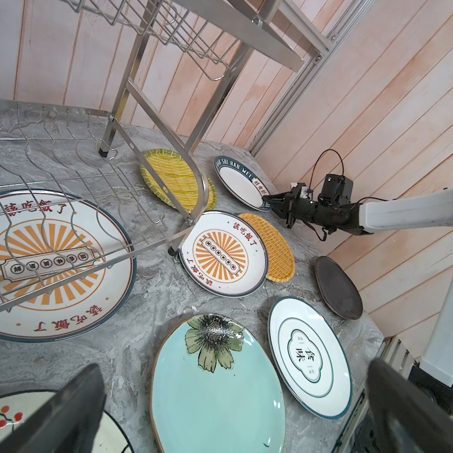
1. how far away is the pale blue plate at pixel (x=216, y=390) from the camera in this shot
Roughly 351 mm
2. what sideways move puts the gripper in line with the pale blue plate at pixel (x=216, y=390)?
Left 25 mm
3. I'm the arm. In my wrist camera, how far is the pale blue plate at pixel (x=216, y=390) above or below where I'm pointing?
Down 256 mm
